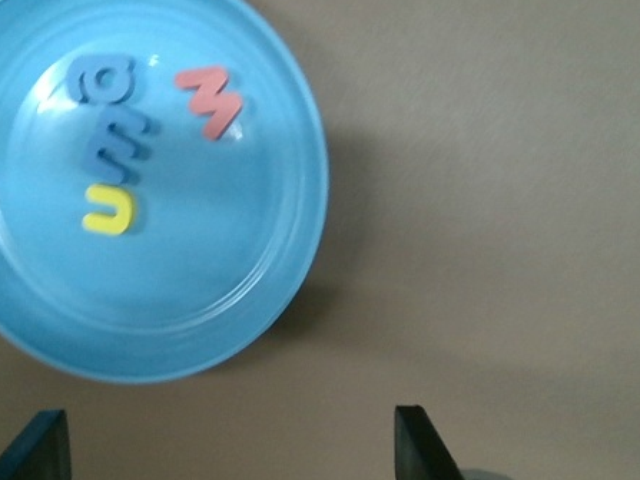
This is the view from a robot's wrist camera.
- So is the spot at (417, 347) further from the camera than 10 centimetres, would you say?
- Yes.
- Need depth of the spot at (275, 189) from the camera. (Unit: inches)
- 10.2 inches.
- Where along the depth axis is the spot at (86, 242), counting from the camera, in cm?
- 27.1 centimetres.
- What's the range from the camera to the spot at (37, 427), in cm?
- 13.2 centimetres.
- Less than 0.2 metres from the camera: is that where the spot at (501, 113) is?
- No.
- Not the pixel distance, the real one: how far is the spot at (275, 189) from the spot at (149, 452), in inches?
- 6.3 inches.
